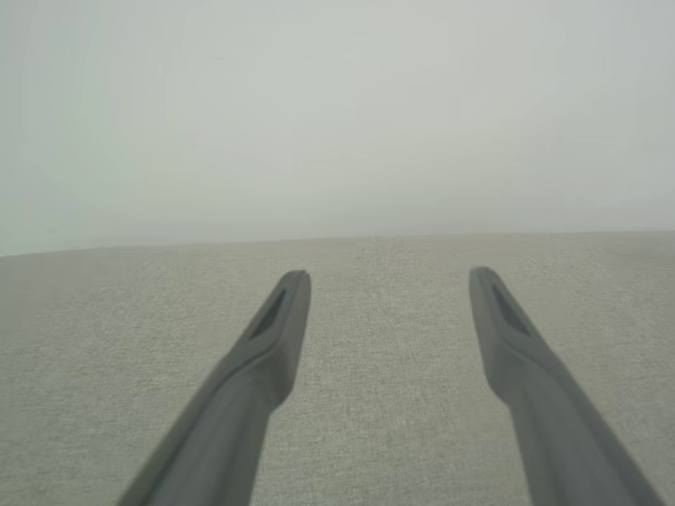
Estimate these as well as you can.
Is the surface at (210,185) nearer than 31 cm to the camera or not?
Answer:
Nope.
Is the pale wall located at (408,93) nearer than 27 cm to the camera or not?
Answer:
Nope.
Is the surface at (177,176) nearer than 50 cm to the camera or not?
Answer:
Nope.
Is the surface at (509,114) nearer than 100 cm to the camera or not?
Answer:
Yep.
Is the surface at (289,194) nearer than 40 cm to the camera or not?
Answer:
Nope.
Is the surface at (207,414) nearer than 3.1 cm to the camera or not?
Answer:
Nope.
